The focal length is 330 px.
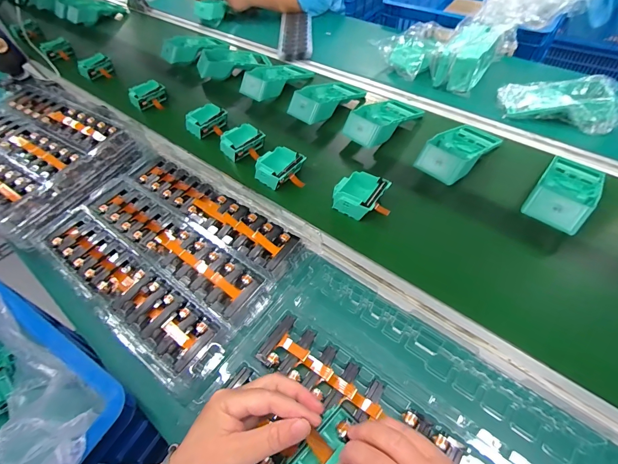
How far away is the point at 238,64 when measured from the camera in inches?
34.23

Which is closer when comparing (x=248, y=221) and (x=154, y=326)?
(x=154, y=326)

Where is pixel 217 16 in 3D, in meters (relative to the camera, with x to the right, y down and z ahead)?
(-0.311, -0.729, 1.118)

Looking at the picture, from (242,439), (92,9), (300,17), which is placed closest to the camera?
(242,439)

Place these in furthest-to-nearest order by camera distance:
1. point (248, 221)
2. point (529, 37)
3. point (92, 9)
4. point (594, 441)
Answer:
point (92, 9)
point (529, 37)
point (248, 221)
point (594, 441)

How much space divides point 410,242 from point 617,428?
0.319 meters

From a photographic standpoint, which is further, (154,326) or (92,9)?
(92,9)

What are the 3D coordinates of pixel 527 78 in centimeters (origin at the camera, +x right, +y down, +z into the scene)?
(59.6, -41.9, 90.6)

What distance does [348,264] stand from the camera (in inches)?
19.42

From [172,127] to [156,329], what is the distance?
0.596 metres

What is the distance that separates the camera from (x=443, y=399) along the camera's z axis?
377mm

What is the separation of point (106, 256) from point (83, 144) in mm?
246

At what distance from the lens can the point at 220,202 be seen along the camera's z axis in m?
0.533

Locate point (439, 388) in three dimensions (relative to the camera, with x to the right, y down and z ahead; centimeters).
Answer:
(15.4, 18.3, 38.7)

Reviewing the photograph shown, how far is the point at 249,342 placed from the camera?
16.47 inches

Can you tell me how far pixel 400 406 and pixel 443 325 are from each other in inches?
4.51

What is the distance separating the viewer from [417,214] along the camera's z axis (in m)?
0.567

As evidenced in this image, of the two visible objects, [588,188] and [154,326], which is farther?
[588,188]

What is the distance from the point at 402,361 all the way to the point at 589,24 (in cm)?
115.0

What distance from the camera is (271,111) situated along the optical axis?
0.787 m

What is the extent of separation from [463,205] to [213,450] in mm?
512

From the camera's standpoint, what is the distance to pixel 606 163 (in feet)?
1.964

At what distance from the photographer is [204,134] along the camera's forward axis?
71.3 cm
